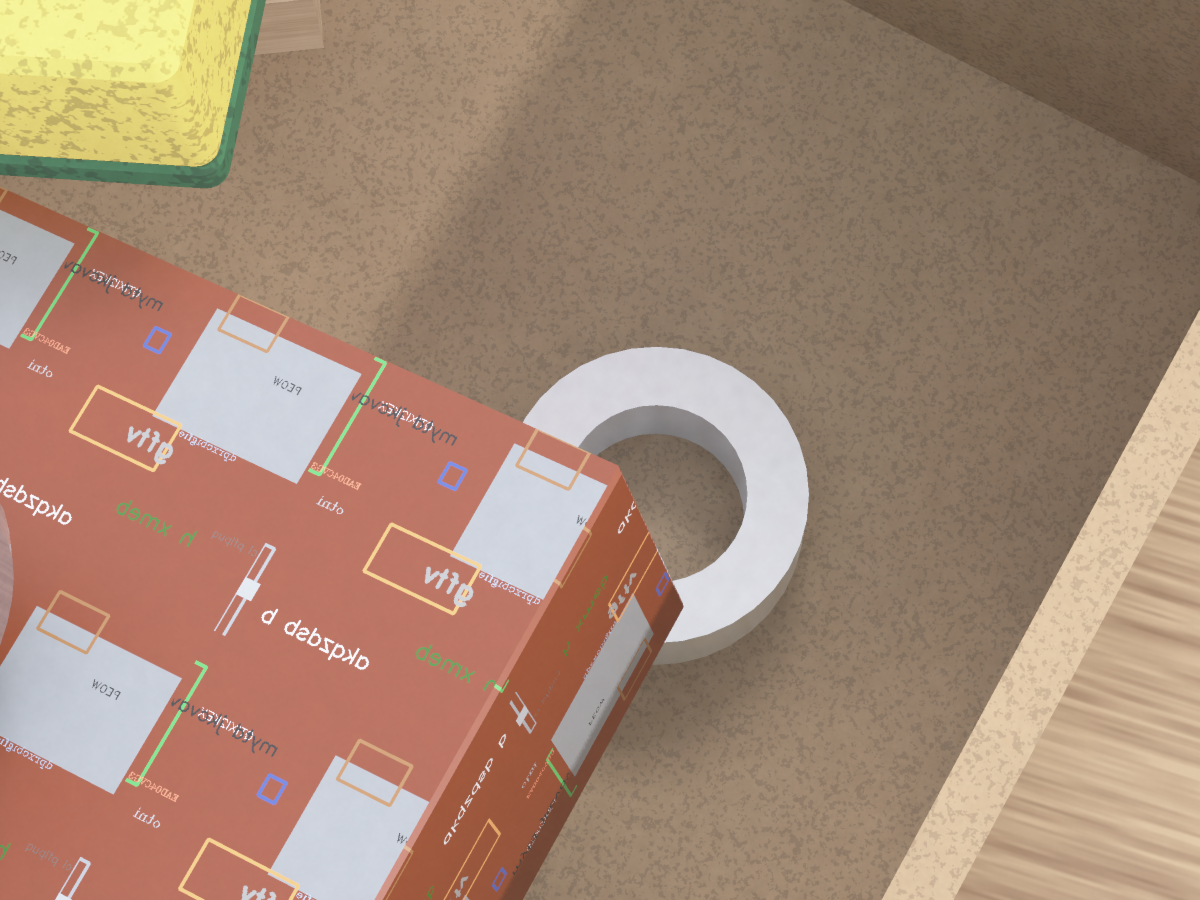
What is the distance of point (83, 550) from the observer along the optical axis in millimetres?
502

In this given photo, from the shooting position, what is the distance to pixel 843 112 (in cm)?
62.9

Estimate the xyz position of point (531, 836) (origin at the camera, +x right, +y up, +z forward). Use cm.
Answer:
(-1.1, -6.0, 52.2)

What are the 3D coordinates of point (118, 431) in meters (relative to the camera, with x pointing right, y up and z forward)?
(-0.072, 0.003, 0.509)

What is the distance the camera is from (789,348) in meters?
0.618

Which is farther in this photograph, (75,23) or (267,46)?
(267,46)

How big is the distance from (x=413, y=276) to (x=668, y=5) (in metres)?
0.071

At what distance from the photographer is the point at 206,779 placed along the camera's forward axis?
48.5cm

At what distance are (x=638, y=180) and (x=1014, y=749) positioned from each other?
181 mm

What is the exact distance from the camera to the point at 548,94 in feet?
2.070

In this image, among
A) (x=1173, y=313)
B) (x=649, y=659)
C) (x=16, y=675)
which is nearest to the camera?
(x=16, y=675)

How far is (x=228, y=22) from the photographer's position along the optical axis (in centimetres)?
52.0

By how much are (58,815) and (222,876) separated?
2.7cm

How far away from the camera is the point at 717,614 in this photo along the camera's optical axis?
23.05 inches

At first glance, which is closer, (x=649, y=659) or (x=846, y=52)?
(x=649, y=659)

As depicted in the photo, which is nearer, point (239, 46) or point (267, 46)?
point (239, 46)

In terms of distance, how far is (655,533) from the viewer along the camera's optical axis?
0.609m

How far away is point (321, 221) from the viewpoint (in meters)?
0.625

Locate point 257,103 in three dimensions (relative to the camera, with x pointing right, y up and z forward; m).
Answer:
(-0.064, 0.065, 0.631)

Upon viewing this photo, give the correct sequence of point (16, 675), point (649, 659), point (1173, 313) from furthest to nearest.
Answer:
point (1173, 313)
point (649, 659)
point (16, 675)

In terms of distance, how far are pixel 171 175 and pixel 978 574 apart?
17.1cm

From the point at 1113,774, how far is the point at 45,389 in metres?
0.206

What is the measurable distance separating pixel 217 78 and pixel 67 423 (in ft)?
0.188
